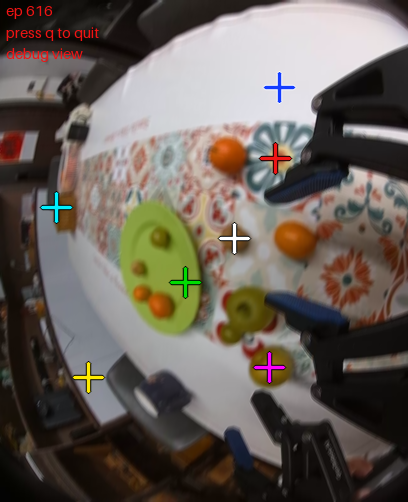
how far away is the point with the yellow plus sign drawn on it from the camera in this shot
Roughly 71.2 cm
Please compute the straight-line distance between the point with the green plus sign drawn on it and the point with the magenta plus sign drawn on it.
Roughly 15.6 cm
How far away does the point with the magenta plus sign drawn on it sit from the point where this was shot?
Roughly 16.2 cm
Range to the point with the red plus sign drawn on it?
Roughly 17.7 cm
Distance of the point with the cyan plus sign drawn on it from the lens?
Roughly 65.7 cm
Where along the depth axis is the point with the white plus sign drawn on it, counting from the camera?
Roughly 19.3 cm
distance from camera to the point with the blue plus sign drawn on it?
Roughly 15.6 cm
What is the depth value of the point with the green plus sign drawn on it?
Roughly 26.2 cm
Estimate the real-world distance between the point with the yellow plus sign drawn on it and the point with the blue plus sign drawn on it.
Roughly 131.7 cm
